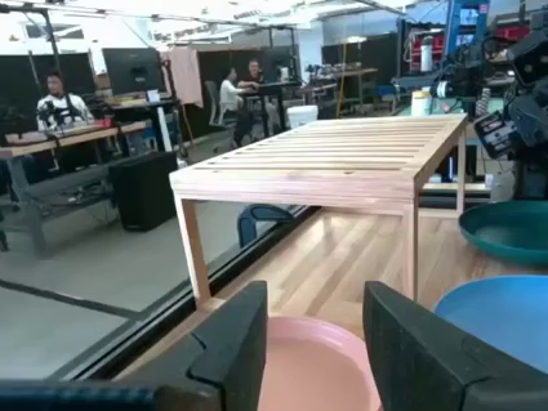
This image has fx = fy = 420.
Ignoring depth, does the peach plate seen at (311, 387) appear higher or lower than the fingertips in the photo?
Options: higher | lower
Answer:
lower
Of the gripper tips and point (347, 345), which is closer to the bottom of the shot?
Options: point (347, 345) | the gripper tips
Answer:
point (347, 345)
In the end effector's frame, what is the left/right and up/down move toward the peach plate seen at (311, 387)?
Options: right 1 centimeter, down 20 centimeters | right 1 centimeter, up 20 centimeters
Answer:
right 1 centimeter, down 20 centimeters
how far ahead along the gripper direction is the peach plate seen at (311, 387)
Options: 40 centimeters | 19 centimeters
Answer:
19 centimeters
